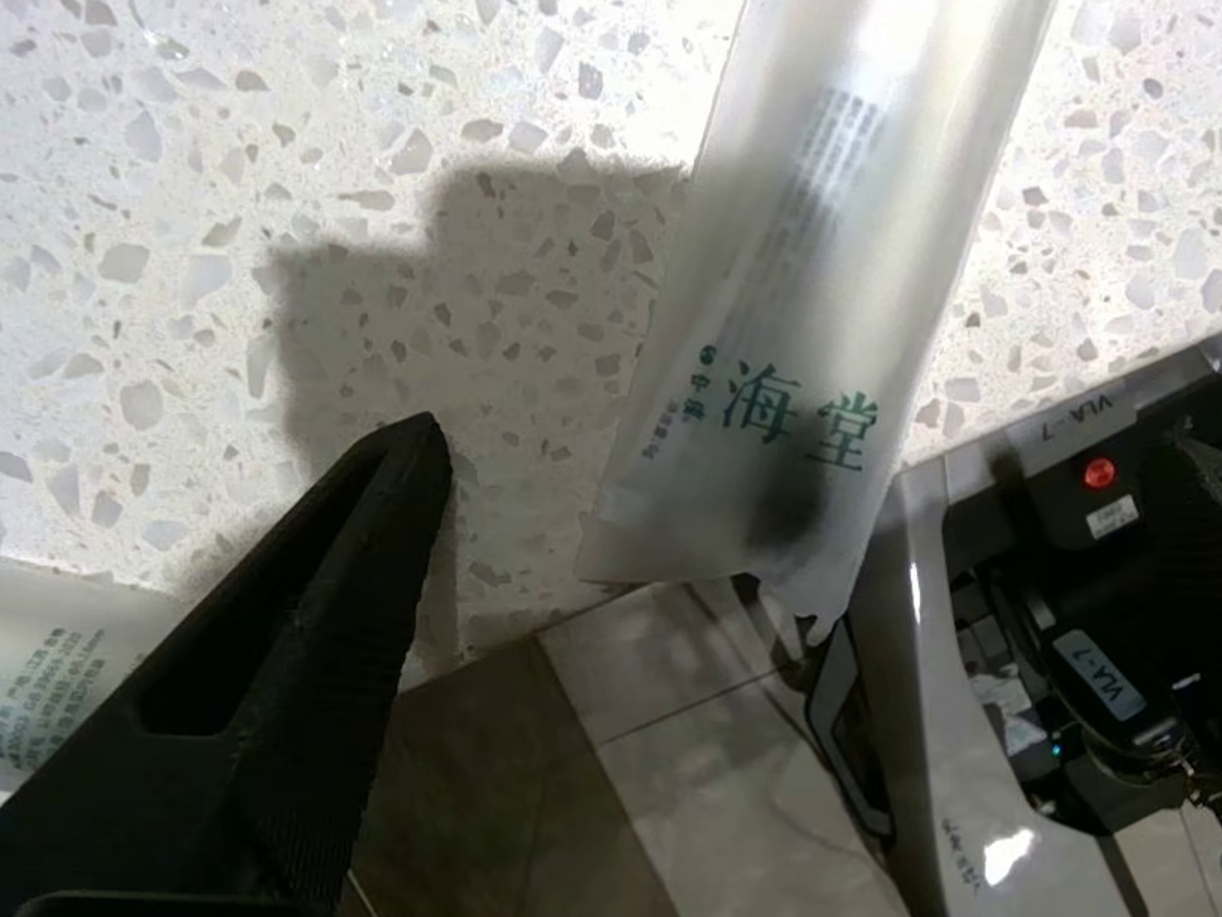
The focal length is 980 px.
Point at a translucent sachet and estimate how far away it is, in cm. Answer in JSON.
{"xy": [827, 284], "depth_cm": 11.2}
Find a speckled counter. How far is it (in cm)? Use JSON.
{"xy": [59, 178], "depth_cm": 11.8}
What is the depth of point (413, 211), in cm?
12.2
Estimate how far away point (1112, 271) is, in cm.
13.0
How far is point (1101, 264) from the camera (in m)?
0.130
